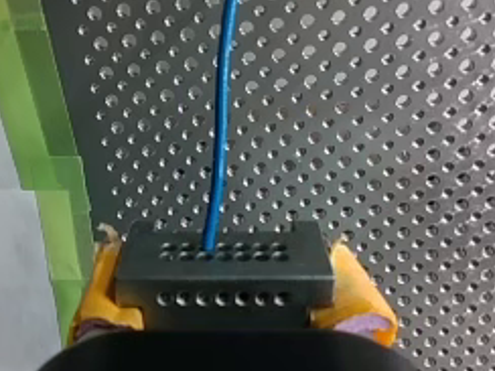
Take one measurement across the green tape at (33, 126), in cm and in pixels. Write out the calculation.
Real size ≈ 4.7 cm
Edges: (7, 133), (67, 119)
Size in pixels = √((67 − 7)² + (133 − 119)²) = 62 px
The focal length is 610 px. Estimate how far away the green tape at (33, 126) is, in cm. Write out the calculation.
Distance = focal length × real size ÷ size in pixels = 610 × 4.7 ÷ 62 = 46.2 cm
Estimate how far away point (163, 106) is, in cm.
43.1
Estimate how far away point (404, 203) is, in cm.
44.8
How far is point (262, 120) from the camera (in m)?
0.43
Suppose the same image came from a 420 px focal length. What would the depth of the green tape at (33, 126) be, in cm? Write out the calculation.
Distance = focal length × real size ÷ size in pixels = 420 × 4.7 ÷ 62 = 31.8 cm
